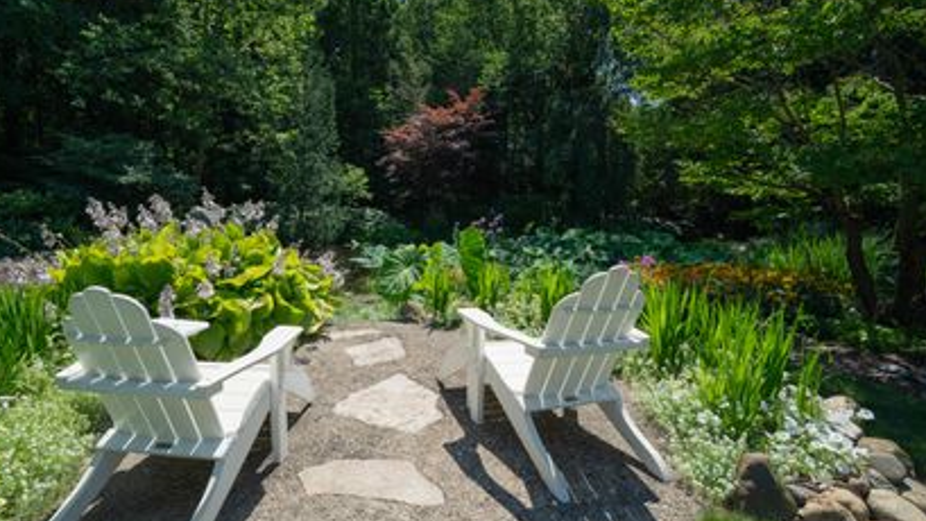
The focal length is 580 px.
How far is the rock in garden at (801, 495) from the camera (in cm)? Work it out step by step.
Opposite edges: (788, 484), (803, 506)
Physical span ≈ 11.0 cm
Span in pixels = sqrt((803 - 788)^2 + (506 - 484)^2) = 27 px
Distance from the camera = focal length * physical span / span in pixels = 580 * 11.0 / 27 = 236.3 cm
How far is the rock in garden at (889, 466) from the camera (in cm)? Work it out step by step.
Opposite edges: (868, 452), (904, 480)
Physical span ≈ 20.2 cm
Span in pixels = sqrt((904 - 868)^2 + (480 - 452)^2) = 46 px
Distance from the camera = focal length * physical span / span in pixels = 580 * 20.2 / 46 = 254.7 cm
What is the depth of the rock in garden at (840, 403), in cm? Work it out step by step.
Opposite edges: (821, 400), (858, 407)
Physical span ≈ 19.3 cm
Span in pixels = sqrt((858 - 821)^2 + (407 - 400)^2) = 38 px
Distance from the camera = focal length * physical span / span in pixels = 580 * 19.3 / 38 = 294.6 cm
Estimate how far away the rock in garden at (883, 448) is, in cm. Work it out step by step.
Opposite edges: (861, 437), (914, 467)
Physical span ≈ 28.4 cm
Span in pixels = sqrt((914 - 861)^2 + (467 - 437)^2) = 61 px
Distance from the camera = focal length * physical span / span in pixels = 580 * 28.4 / 61 = 270.0 cm
